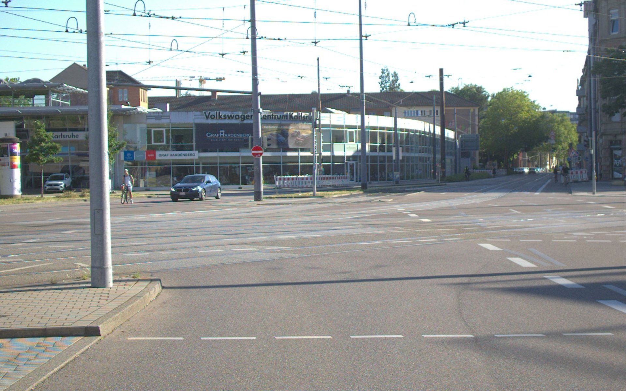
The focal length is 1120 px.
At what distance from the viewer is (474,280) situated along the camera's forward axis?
16247mm

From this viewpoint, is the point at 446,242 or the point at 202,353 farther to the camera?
the point at 446,242

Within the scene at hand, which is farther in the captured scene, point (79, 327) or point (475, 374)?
point (79, 327)

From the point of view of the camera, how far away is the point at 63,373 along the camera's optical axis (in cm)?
854

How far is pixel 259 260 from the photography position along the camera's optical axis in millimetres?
19178

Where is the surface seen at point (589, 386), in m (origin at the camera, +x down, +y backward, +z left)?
(1.43, -8.24, -2.06)

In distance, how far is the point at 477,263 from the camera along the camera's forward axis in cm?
1881

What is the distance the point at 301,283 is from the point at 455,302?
2643 millimetres

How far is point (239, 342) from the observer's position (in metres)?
10.3

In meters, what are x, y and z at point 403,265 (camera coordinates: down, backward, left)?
(1.21, -18.35, -1.52)

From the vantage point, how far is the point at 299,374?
8.64 m

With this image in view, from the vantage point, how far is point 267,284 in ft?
50.5

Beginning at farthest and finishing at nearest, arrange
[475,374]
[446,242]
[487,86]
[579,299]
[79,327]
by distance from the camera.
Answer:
[487,86] → [446,242] → [579,299] → [79,327] → [475,374]

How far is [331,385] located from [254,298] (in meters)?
5.79

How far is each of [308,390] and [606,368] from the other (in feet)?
8.79

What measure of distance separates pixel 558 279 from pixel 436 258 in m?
3.17

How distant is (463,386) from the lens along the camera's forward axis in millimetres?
8146

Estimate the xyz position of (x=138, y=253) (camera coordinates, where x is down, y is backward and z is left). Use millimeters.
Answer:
(1156, -21055, 3253)

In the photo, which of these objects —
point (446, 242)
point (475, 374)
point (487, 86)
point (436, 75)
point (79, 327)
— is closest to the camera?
point (475, 374)

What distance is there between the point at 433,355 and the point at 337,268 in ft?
27.5

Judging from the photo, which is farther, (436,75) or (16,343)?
(436,75)

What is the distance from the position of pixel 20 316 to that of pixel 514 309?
5.64m

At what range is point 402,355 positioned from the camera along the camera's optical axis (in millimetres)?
9561
